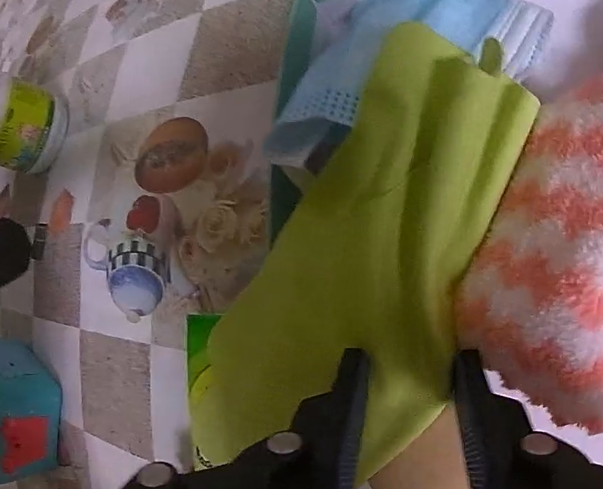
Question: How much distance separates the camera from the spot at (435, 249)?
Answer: The depth is 9.9 cm.

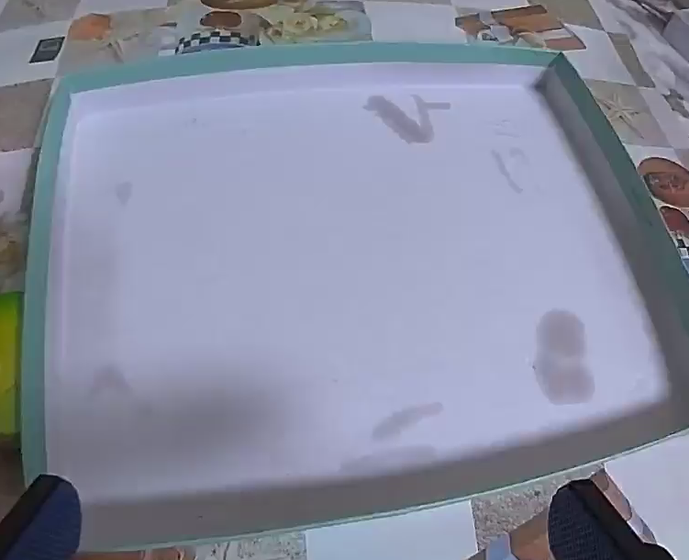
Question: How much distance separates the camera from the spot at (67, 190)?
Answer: The depth is 25.3 cm.

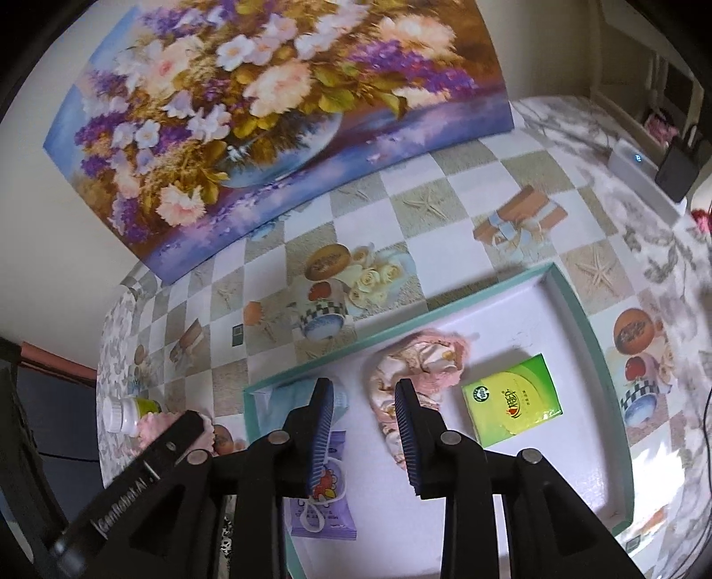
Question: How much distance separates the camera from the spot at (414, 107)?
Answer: The depth is 23.3 cm.

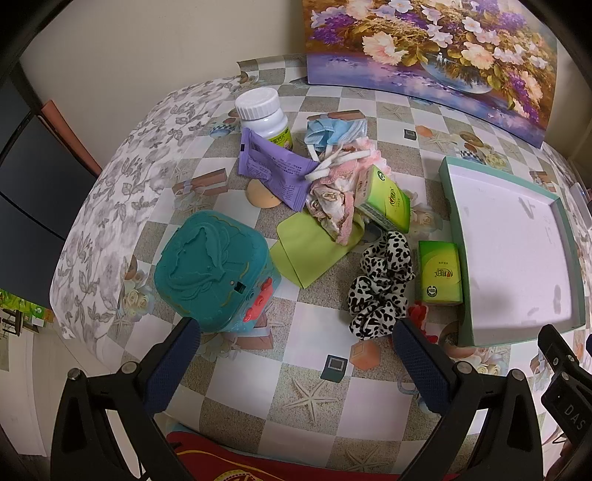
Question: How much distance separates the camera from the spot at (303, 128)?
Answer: The depth is 31.8 cm.

